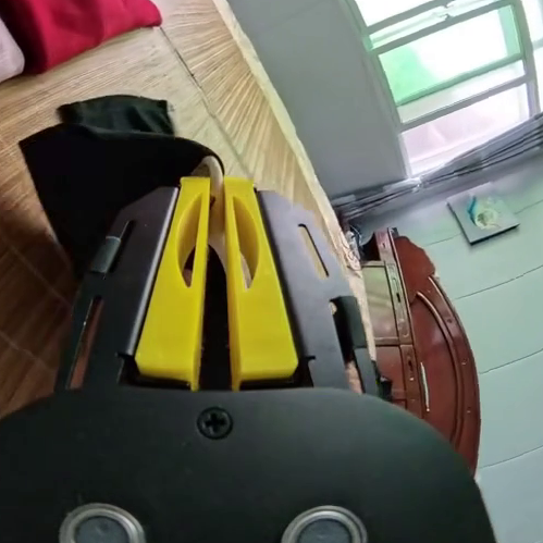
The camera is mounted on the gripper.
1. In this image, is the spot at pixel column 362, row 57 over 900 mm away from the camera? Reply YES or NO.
YES
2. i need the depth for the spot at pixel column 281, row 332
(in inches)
3.0 in
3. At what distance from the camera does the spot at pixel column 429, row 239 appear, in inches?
105.5 in
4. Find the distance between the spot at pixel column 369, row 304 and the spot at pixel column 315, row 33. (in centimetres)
213.5 cm
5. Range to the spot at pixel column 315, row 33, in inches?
76.3 in
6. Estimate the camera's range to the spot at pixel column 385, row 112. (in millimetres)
2392 mm
